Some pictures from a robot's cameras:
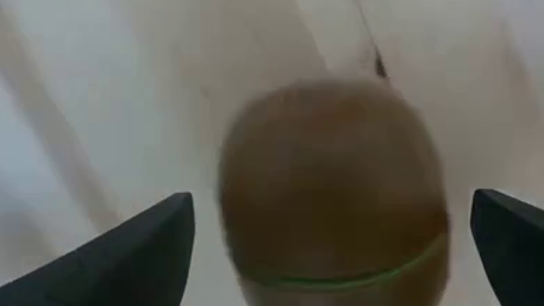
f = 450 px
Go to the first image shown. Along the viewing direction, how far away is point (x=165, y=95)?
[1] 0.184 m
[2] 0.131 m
2
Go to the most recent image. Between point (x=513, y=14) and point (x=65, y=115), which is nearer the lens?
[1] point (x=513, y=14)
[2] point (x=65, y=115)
1
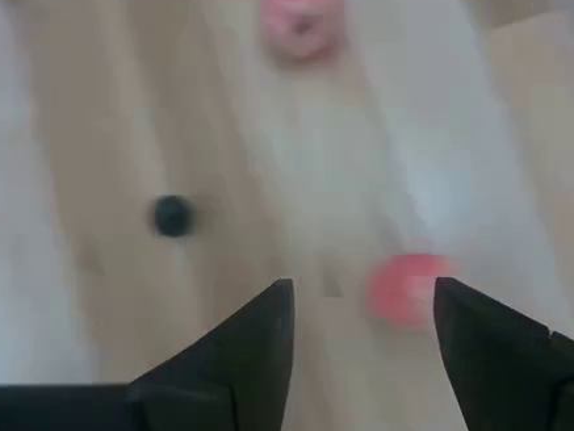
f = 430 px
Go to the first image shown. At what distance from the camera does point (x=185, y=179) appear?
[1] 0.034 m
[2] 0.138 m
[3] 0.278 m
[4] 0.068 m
2
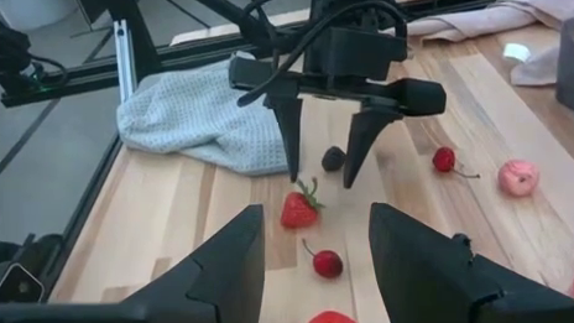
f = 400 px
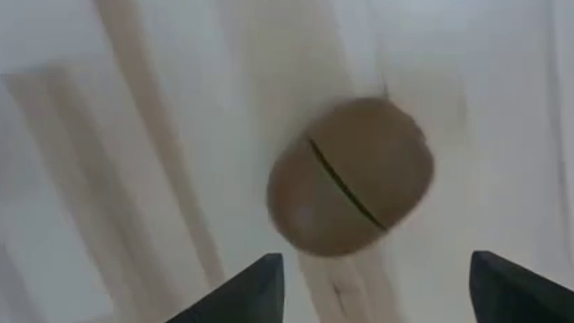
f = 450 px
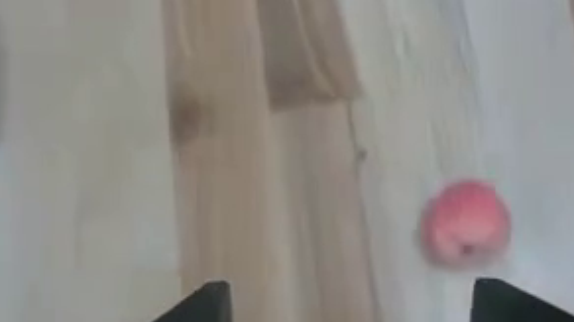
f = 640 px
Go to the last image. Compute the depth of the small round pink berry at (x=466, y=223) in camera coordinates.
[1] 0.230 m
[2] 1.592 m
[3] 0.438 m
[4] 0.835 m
1
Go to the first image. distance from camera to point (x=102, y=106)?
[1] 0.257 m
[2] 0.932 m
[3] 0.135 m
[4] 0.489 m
3
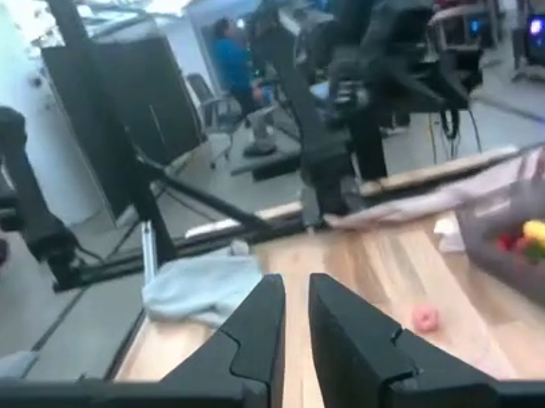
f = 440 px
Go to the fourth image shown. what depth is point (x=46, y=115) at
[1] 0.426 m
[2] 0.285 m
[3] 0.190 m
3
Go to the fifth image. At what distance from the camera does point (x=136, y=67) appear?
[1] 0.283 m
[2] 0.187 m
1
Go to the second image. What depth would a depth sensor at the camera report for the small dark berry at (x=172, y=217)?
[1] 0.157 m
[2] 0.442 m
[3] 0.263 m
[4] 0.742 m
1
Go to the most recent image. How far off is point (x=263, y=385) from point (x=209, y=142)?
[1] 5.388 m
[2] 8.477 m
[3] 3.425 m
1
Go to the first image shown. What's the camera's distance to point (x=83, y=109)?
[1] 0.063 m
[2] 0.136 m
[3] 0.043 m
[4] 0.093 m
2
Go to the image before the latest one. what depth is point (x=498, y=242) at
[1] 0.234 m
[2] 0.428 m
1
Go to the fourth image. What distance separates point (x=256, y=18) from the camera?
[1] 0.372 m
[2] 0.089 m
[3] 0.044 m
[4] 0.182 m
4
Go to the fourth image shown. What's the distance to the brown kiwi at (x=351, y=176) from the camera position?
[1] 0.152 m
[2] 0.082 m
1
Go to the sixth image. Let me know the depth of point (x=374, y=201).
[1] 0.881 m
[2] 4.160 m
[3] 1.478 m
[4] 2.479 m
1
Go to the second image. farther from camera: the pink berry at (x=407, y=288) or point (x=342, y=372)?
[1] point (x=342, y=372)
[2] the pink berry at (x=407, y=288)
1
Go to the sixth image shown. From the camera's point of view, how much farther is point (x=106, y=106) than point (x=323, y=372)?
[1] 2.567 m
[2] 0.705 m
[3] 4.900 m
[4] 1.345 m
2
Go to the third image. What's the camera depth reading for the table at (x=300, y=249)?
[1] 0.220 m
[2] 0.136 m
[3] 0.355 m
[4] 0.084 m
3
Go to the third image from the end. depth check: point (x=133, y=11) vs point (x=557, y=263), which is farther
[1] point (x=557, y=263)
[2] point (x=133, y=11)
1
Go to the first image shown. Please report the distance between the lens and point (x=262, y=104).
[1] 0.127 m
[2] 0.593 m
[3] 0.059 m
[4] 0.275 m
1
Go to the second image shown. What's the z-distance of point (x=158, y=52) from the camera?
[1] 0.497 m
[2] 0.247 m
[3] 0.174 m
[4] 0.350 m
3
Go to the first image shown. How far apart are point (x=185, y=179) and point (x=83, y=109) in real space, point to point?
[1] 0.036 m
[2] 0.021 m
1
